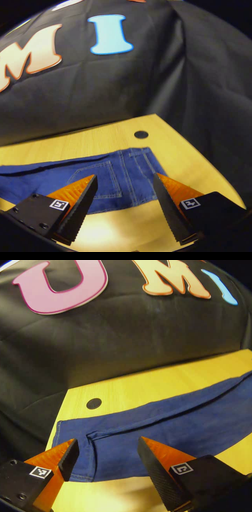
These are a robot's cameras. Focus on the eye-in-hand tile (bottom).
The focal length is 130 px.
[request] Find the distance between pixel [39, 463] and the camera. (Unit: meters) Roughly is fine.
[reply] Close to 0.06 m.
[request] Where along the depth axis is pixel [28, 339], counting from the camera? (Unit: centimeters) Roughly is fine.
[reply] Maybe 20 cm.
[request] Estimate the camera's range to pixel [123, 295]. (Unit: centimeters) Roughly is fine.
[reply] I'd say 20 cm.
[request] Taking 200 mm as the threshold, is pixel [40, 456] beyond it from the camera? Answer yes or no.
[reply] no
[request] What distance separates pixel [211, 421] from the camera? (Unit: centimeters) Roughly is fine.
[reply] 20 cm.
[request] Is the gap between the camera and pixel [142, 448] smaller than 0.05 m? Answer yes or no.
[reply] no
